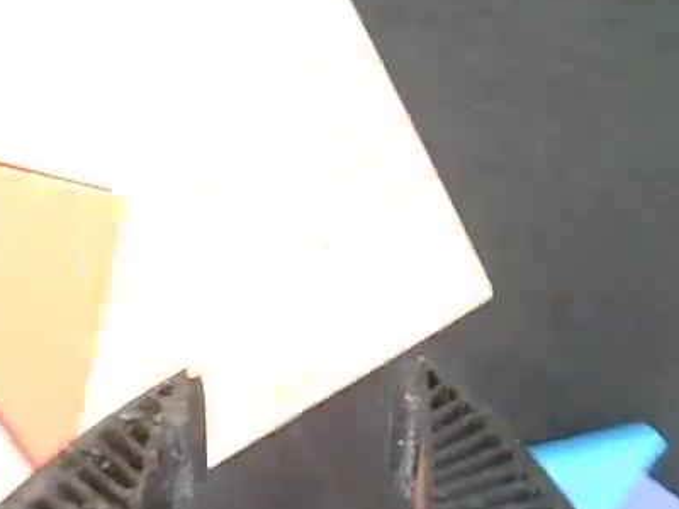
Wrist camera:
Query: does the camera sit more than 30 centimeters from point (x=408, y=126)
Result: no
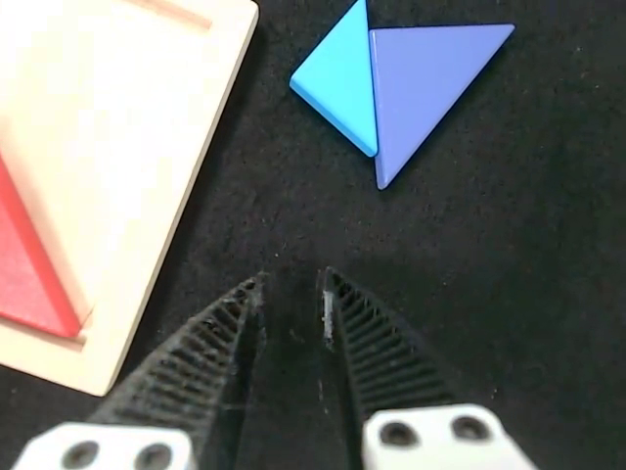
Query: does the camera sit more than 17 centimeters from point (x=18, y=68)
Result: no
